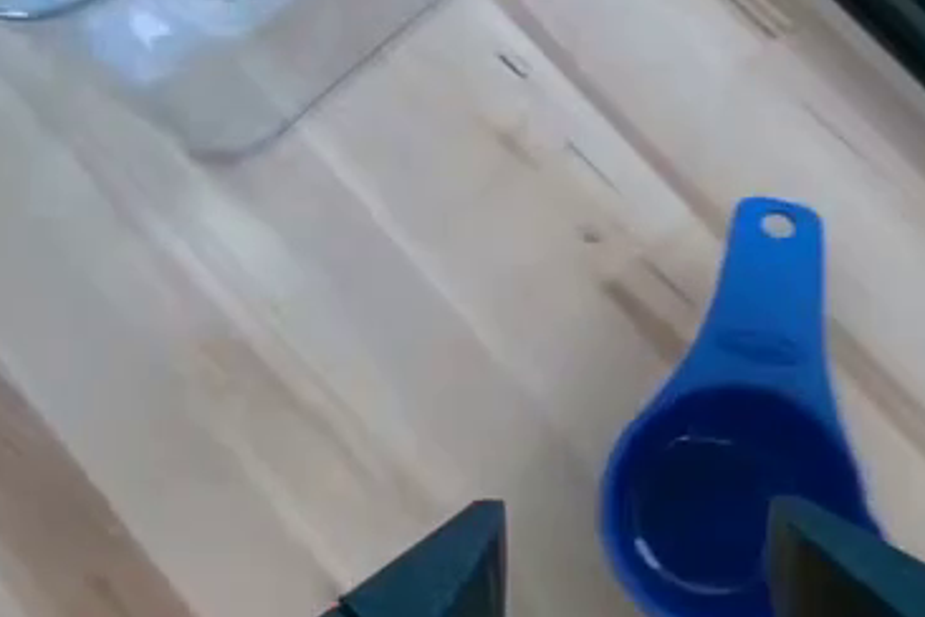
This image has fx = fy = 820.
### Is the big blue cup less than 9 inches away from the gripper tips or not? Yes or no?
yes

